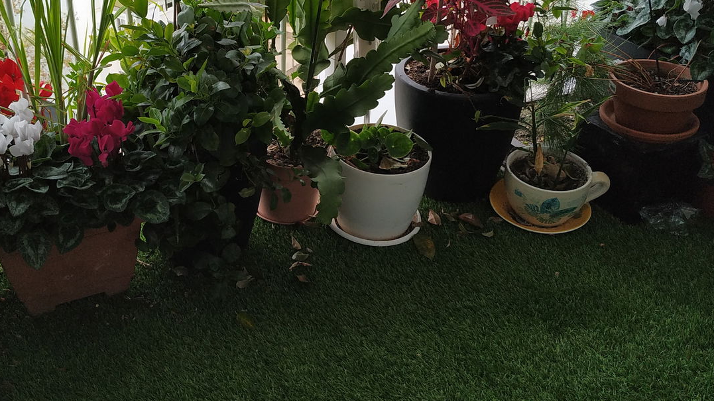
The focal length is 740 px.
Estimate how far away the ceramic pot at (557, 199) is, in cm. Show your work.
Edges: (504, 186), (609, 186)
Actual size ~ 25.1 cm
Size in the image = 609 - 504 = 105 px
Depth = focal length * actual size / size in the image = 740 * 25.1 / 105 = 176.9 cm
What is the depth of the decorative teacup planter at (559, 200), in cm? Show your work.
Edges: (504, 184), (610, 184)
Actual size ~ 25.2 cm
Size in the image = 610 - 504 = 106 px
Depth = focal length * actual size / size in the image = 740 * 25.2 / 106 = 175.9 cm
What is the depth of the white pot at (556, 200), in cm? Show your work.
Edges: (504, 186), (609, 186)
Actual size ~ 25.0 cm
Size in the image = 609 - 504 = 105 px
Depth = focal length * actual size / size in the image = 740 * 25.0 / 105 = 176.2 cm
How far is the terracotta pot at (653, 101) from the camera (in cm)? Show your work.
Edges: (612, 97), (705, 97)
Actual size ~ 22.1 cm
Size in the image = 705 - 612 = 93 px
Depth = focal length * actual size / size in the image = 740 * 22.1 / 93 = 175.8 cm
